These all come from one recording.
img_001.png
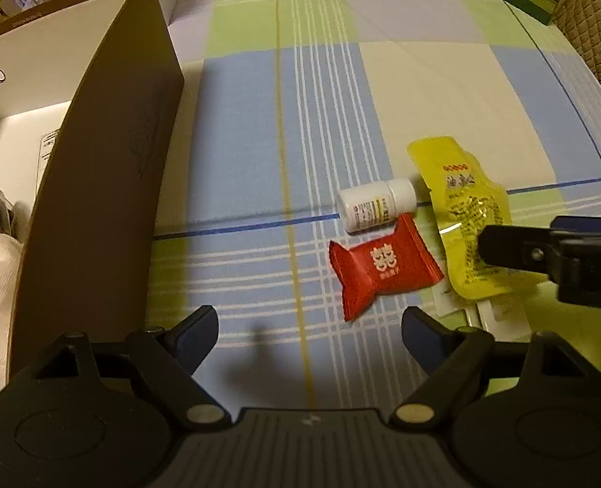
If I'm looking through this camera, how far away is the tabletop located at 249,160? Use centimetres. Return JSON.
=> {"value_cm": 24.9}
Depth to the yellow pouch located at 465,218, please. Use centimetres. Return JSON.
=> {"value_cm": 18.5}
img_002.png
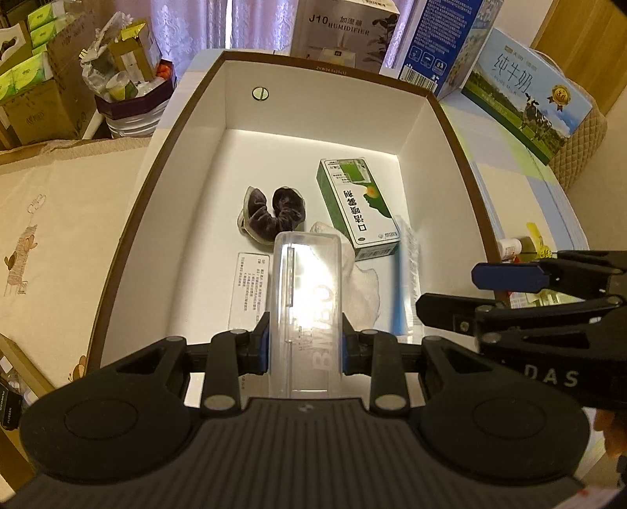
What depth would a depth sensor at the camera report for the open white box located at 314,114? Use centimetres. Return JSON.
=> {"value_cm": 32.9}
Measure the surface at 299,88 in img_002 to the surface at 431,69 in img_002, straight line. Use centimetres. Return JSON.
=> {"value_cm": 30.9}
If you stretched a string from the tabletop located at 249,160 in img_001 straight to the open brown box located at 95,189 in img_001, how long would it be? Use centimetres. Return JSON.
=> {"value_cm": 12.0}
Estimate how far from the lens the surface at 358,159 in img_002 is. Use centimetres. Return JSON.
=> {"value_cm": 31.8}
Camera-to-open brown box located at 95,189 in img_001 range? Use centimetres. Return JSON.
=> {"value_cm": 15.2}
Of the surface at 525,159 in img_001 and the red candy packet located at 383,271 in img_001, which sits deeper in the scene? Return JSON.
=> {"value": "surface at 525,159 in img_001"}
